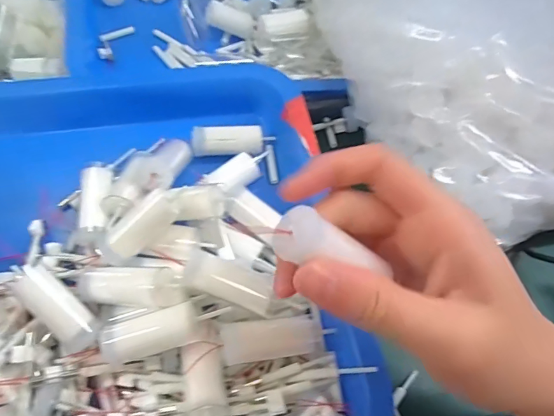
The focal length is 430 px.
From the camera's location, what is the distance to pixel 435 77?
0.907 ft

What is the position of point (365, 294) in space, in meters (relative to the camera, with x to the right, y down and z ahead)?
(0.030, 0.030, 0.150)

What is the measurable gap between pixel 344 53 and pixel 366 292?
230mm

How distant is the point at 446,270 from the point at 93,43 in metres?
0.323

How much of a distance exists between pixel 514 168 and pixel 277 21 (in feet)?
0.708

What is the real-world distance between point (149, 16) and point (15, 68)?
0.405 feet

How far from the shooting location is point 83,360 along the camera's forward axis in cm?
22.1

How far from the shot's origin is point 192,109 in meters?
0.325

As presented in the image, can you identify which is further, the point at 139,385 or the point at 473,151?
the point at 473,151

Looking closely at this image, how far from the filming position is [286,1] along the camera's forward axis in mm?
405

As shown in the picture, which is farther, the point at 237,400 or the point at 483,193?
the point at 483,193

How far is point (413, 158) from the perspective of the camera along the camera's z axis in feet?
0.951

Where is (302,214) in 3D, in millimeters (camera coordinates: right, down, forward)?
(9, 2, 156)

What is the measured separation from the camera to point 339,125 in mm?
359

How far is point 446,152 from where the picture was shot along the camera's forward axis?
27.8 centimetres

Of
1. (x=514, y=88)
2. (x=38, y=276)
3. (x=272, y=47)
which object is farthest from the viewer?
(x=272, y=47)

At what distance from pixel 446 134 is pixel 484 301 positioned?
0.148m

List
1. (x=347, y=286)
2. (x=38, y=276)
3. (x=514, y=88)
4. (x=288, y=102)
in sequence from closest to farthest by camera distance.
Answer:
(x=347, y=286) → (x=38, y=276) → (x=514, y=88) → (x=288, y=102)

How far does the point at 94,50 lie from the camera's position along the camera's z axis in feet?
1.116

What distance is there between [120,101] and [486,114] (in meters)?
0.244

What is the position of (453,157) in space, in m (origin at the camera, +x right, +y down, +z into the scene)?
(0.108, -0.031, 0.276)

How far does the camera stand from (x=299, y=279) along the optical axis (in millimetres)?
150

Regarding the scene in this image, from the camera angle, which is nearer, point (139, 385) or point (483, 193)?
point (139, 385)
